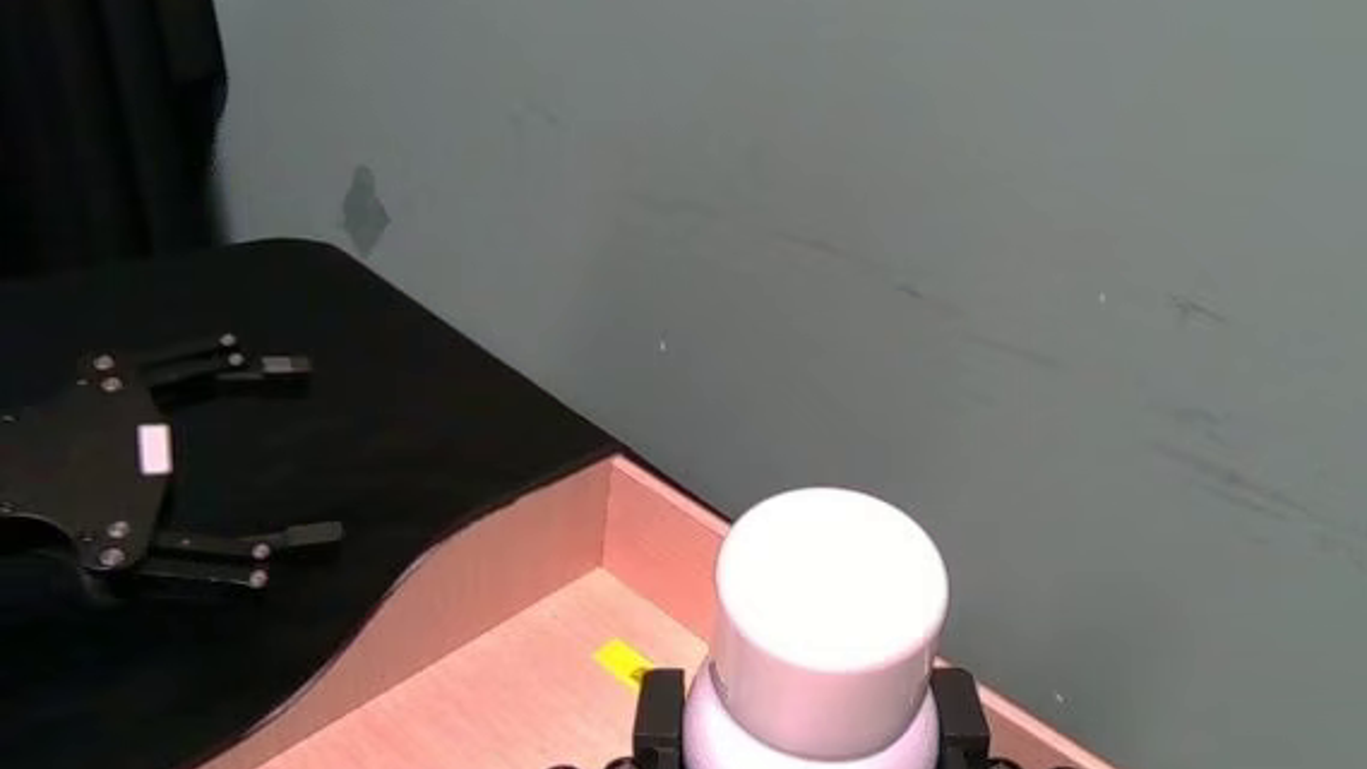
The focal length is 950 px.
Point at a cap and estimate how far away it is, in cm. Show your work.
Pixel: (813, 676)
Edge pixels: (718, 596), (936, 649)
Apparent size = √((936 − 718)² + (649 − 596)²) = 224 px
Physical size ≈ 3.0 cm
Distance from the camera = focal length × physical size ÷ apparent size = 950 × 3.0 ÷ 224 = 12.7 cm
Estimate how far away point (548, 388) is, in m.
0.661
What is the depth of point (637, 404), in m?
0.604
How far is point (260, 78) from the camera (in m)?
0.796
